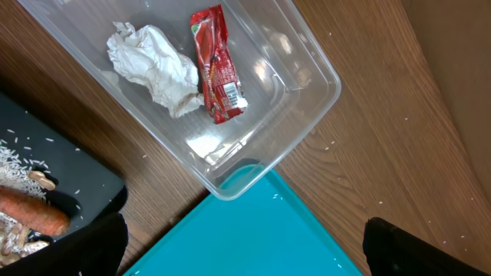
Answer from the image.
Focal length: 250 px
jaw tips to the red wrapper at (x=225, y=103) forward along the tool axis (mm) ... 233
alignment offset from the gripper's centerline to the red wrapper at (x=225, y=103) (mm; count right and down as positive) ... (-26, 27)
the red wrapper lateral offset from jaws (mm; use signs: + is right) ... -26
